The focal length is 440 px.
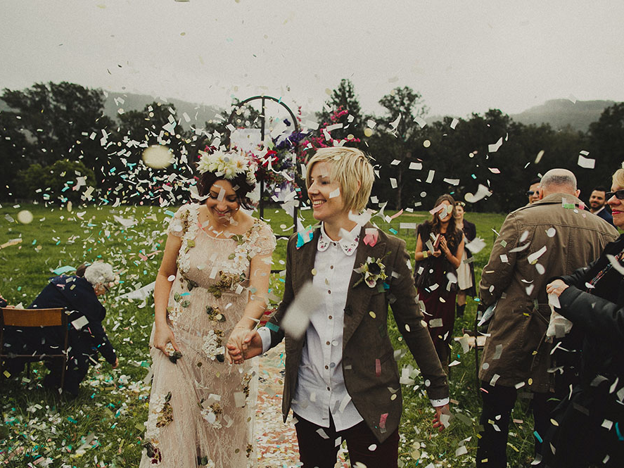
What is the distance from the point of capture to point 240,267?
314 centimetres

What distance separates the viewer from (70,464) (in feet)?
11.9

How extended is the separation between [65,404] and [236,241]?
301 cm

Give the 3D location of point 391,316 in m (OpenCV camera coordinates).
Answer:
(1.38, 1.43, 7.71)

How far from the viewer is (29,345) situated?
4.88 meters

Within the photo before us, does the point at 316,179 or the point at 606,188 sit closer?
the point at 316,179

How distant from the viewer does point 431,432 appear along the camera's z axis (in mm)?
4272

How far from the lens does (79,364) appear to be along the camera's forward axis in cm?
493

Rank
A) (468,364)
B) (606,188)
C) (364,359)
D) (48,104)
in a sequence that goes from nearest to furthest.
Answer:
(364,359), (468,364), (606,188), (48,104)

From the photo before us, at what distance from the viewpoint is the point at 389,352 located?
2.32m

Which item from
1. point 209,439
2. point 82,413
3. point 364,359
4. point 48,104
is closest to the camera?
point 364,359

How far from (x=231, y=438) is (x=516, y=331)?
220 cm

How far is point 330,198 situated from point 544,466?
192 cm

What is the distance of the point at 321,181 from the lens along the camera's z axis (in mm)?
2266

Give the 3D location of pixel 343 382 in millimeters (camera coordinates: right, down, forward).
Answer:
(160, 752, 2245)

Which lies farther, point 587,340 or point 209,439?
point 209,439

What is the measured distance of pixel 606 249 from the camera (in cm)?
247

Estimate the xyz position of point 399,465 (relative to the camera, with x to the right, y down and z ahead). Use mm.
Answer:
(684, 1800, 3449)

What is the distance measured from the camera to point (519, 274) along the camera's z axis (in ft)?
11.0

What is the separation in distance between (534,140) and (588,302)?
141 feet

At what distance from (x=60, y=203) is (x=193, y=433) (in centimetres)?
2502

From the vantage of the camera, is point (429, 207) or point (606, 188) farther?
point (429, 207)

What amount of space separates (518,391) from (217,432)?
7.39 ft
